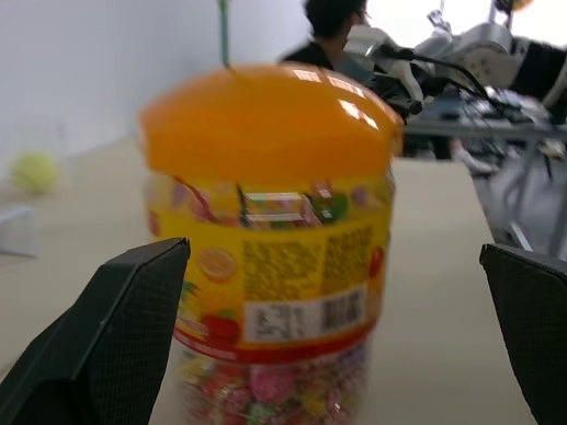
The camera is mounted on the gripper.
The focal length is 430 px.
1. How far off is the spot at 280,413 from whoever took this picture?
229 millimetres
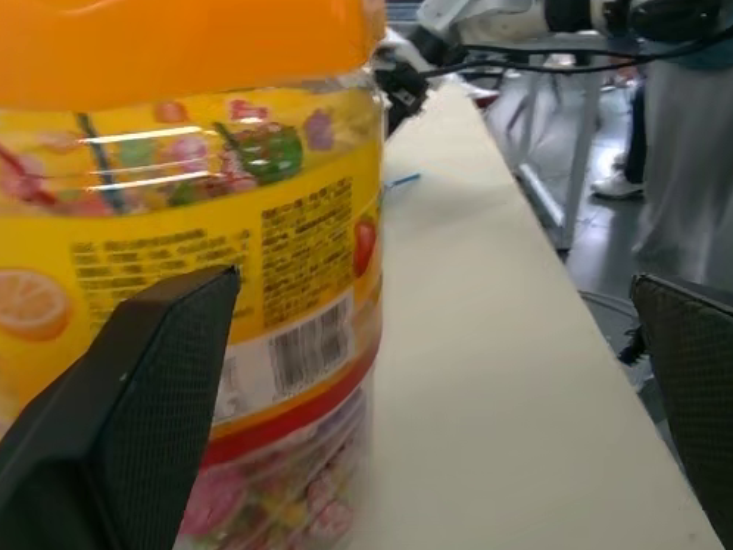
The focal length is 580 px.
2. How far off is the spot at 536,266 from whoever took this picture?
407 millimetres
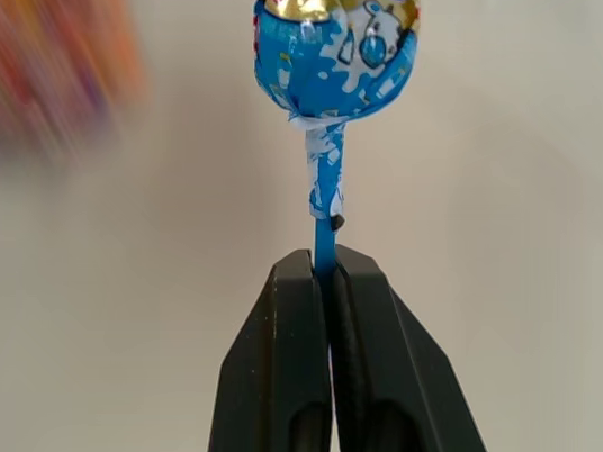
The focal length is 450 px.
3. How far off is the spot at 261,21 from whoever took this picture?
82 millimetres
